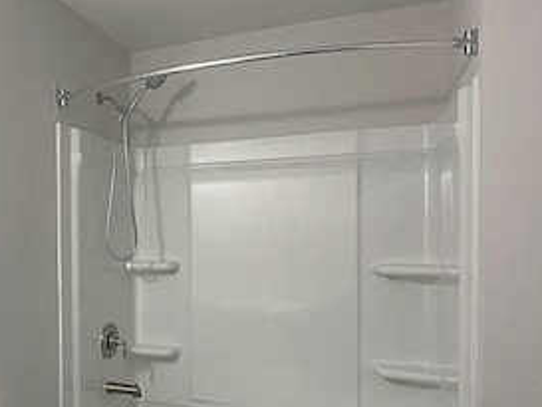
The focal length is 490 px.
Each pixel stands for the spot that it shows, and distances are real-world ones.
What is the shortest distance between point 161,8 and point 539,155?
1.56 meters

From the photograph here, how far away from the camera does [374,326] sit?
2.43 metres

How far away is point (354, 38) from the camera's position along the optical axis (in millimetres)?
2600

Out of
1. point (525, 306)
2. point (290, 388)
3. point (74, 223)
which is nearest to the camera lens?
point (525, 306)

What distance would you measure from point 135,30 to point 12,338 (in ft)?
5.35

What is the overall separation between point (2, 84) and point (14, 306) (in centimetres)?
81

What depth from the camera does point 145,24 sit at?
2404 mm

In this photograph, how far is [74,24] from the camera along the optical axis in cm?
213

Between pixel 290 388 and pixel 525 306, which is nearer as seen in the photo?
pixel 525 306

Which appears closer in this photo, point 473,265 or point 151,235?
point 473,265

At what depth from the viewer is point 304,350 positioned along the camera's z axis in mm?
2454

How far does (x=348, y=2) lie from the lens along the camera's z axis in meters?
2.45

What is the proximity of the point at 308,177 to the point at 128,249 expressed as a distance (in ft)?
3.23

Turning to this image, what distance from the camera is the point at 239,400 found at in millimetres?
2457

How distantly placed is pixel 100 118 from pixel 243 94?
0.76 metres

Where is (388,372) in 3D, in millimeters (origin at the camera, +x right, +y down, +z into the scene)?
(470, 759, 2341)

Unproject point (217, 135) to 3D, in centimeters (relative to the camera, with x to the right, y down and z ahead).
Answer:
(-32, -35, 269)

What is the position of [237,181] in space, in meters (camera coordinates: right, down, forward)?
(-0.21, -0.10, 2.55)

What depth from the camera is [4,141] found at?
5.25 ft

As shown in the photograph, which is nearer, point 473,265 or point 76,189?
point 473,265

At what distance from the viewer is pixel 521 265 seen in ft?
5.27

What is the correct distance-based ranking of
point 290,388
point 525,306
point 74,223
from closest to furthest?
point 525,306 < point 74,223 < point 290,388

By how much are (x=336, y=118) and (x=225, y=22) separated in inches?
28.0
